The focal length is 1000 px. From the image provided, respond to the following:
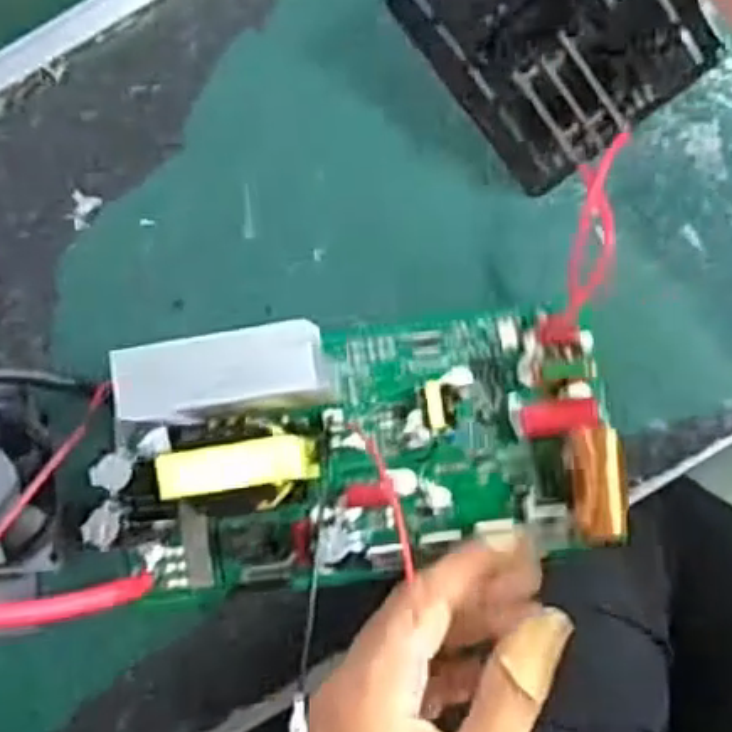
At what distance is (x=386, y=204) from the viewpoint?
0.400 m

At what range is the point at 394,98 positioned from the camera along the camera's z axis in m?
0.399

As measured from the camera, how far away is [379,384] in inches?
15.06

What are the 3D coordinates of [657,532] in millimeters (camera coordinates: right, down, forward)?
(156, 89, 521)

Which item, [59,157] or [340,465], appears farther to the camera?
[59,157]

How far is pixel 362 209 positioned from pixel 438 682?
0.186 m

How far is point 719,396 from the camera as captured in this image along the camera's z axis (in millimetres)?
371

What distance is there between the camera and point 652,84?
0.360m

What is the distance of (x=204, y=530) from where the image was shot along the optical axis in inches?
15.30

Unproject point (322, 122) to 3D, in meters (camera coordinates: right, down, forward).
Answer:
(-0.017, -0.097, 0.402)

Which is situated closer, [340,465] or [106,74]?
[340,465]

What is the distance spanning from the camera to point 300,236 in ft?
1.317

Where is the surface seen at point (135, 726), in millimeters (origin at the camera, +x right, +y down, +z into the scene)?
(-88, 138, 384)

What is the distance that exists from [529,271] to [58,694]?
0.246 metres

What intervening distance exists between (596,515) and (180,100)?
23.4 centimetres

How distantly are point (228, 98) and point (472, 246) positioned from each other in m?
0.116

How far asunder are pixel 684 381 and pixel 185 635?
0.214 metres

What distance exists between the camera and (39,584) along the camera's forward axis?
0.383 m

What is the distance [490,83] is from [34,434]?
210 mm

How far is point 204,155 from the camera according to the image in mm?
410
